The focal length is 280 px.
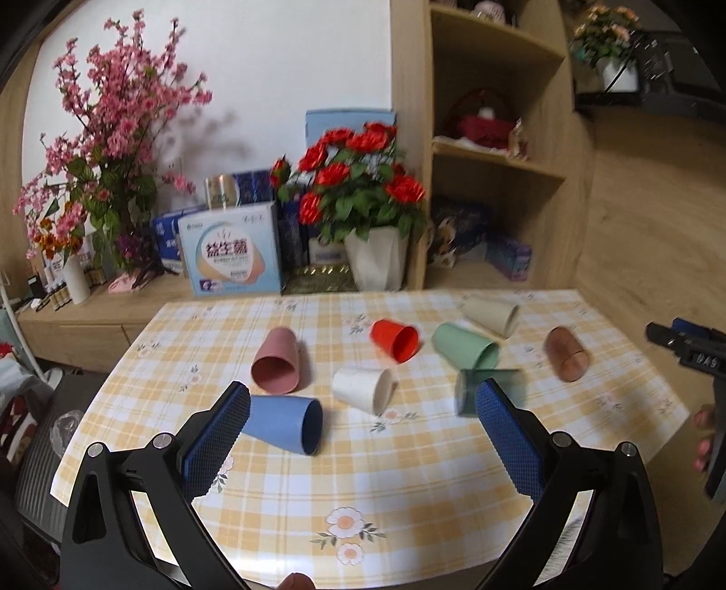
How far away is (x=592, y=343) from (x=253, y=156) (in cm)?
110.0

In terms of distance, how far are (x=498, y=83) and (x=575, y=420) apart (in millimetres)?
1009

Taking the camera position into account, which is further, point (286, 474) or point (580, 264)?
point (580, 264)

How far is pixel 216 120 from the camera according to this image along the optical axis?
708 mm

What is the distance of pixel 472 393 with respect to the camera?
31.5 cm

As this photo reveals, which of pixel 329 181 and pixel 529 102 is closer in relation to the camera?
pixel 329 181

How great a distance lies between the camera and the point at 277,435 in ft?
0.881

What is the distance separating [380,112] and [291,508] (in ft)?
2.991

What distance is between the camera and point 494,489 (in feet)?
0.785

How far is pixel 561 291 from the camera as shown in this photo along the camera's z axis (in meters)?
0.685

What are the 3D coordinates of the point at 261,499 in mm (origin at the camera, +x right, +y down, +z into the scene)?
(-109, 217, 235)

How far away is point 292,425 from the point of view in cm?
26.5

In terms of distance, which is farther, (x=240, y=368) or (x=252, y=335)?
(x=252, y=335)

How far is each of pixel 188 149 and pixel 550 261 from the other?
1233 millimetres

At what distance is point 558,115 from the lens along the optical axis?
48.7 centimetres

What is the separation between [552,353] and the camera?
410 millimetres

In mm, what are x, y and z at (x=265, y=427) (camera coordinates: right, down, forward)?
(-105, 138, 273)
